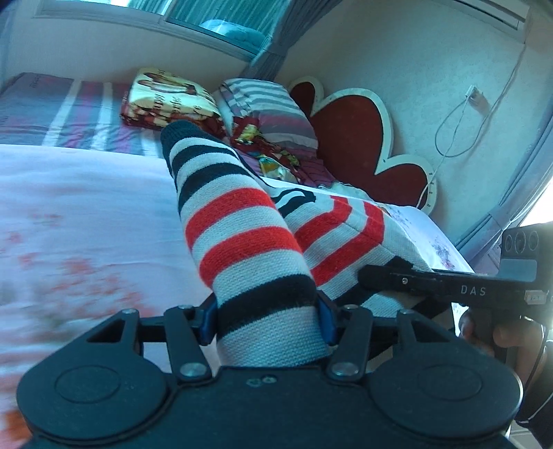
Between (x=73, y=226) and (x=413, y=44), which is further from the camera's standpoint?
(x=413, y=44)

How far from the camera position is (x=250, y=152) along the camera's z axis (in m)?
1.218

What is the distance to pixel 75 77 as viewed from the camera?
944mm

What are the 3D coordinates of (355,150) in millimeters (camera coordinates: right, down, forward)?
(528, -518, 1455)

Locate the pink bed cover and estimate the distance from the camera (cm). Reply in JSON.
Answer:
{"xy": [86, 214], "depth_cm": 20.6}

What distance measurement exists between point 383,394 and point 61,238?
9.73 inches

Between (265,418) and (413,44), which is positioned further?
(413,44)

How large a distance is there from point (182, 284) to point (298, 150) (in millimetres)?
1292

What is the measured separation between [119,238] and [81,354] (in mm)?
180

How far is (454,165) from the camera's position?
107.4 centimetres

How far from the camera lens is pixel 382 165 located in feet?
4.365

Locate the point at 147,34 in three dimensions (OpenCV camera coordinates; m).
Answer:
(-0.708, -1.173, 1.027)

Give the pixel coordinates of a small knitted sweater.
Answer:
[242, 228]

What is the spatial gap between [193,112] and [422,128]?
1.223 metres

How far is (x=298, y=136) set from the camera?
133.6 centimetres

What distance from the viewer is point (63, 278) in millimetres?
154

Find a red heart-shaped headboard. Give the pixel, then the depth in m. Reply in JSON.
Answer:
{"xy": [353, 138], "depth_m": 1.458}

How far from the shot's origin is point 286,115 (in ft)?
4.232

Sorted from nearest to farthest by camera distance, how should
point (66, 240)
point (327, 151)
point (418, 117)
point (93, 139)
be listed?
point (66, 240)
point (93, 139)
point (418, 117)
point (327, 151)

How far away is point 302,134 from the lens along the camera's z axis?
134.8 centimetres
